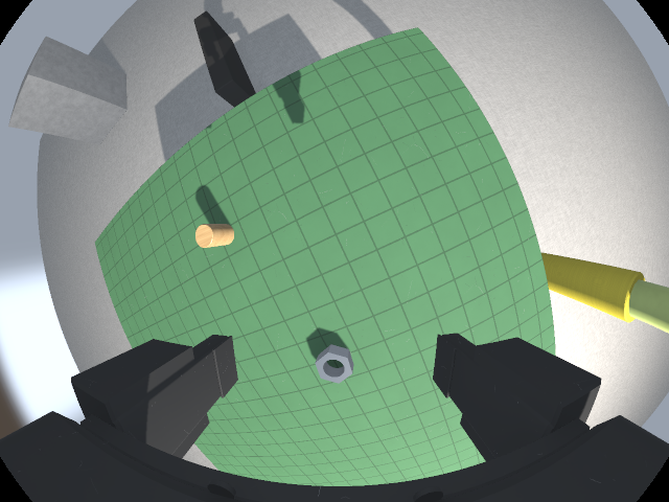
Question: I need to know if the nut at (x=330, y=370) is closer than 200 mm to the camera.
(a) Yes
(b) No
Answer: b

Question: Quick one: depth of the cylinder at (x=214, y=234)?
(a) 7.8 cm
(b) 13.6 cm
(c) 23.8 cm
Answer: c

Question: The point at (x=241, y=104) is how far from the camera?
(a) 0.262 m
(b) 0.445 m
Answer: a

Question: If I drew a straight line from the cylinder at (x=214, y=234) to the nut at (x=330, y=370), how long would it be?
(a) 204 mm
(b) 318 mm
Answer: a

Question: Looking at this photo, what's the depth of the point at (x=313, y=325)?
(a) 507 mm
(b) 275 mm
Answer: b

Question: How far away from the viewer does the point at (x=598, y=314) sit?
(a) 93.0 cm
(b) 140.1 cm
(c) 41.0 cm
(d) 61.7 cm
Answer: a

